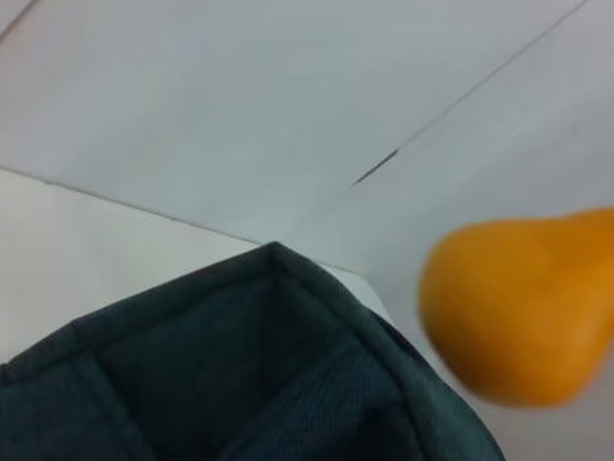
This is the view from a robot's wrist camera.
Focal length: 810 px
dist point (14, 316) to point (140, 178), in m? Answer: 0.173 m
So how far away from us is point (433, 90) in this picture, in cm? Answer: 65.1 cm
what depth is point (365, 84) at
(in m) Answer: 0.595 m
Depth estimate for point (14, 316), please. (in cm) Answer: 41.2 cm
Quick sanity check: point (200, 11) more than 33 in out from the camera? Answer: no
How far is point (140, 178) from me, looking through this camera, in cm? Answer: 56.0 cm
